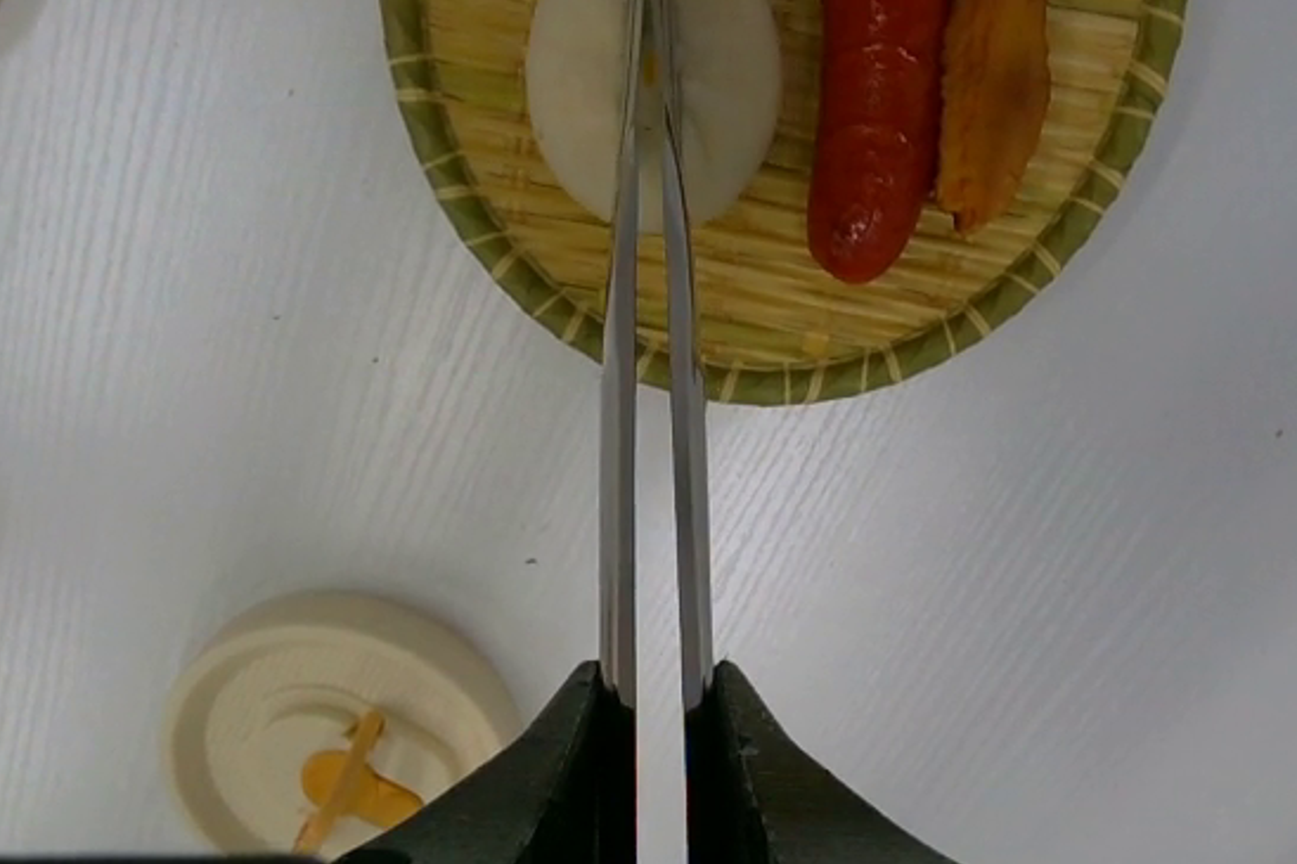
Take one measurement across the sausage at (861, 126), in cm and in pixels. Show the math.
Real span: about 2.6 cm
Edge pixels: (820, 124), (938, 131)
Span in the image = sqrt((938 - 820)^2 + (131 - 124)^2) = 118 px
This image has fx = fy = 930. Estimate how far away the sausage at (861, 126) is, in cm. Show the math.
Depth = focal length * real span / span in the image = 930 * 2.6 / 118 = 20.5 cm
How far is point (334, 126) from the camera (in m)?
0.235
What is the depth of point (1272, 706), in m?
0.294
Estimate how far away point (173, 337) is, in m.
0.258
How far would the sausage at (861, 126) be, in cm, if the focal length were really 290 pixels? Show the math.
Depth = focal length * real span / span in the image = 290 * 2.6 / 118 = 6.4 cm
